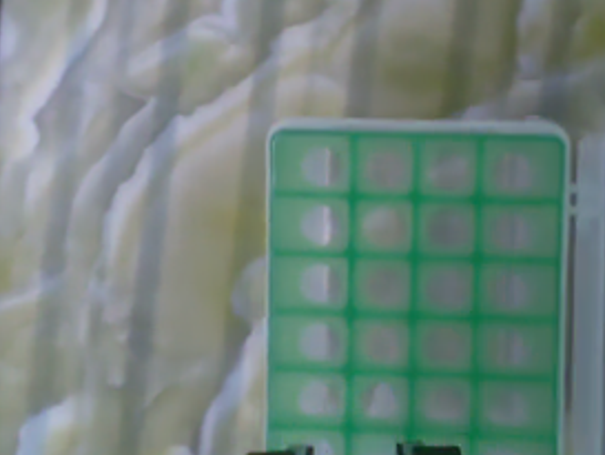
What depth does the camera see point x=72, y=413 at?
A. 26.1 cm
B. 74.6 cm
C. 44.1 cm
C
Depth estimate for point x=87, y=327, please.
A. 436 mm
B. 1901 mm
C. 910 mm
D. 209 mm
A
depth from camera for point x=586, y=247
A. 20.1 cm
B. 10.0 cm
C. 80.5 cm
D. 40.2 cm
D
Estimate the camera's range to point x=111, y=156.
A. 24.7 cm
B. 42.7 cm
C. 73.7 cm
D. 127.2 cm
B
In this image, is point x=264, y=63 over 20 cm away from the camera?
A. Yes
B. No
A
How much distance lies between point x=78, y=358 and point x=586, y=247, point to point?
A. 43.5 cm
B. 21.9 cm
B
